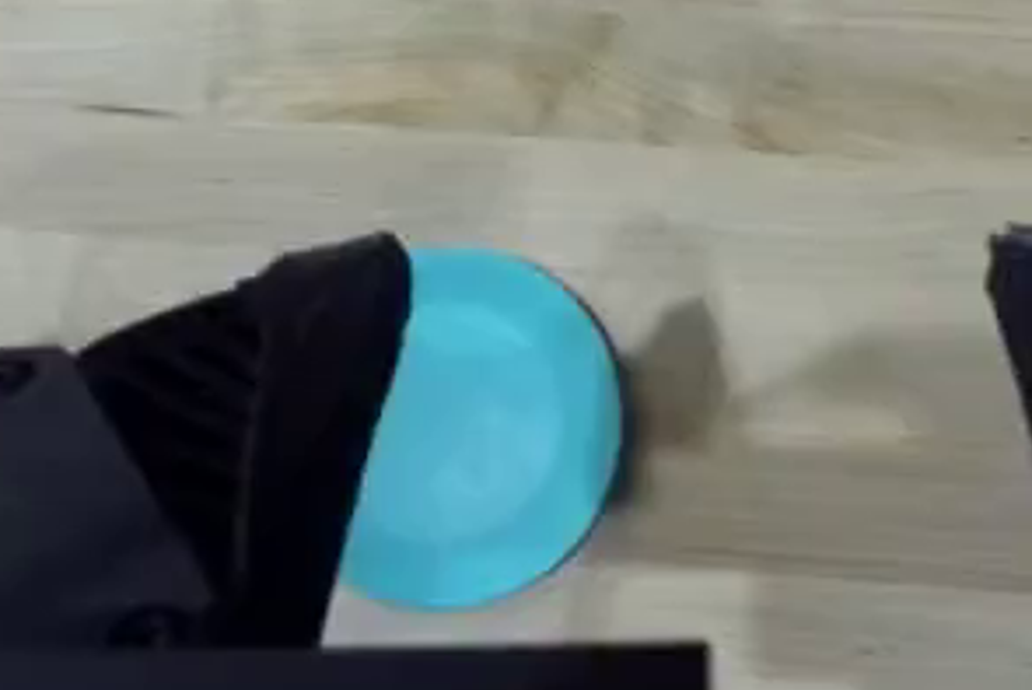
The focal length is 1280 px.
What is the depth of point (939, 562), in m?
0.406
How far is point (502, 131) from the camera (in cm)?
44.1
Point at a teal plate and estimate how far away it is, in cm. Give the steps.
Pixel: (491, 460)
Endpoints: (458, 607), (533, 269)
Size in pixels = √((533 - 458)² + (607 - 269)²) = 346 px
Actual size ≈ 10.9 cm
Depth = focal length · actual size / size in pixels = 1280 · 10.9 / 346 = 40.3 cm
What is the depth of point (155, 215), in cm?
44.0
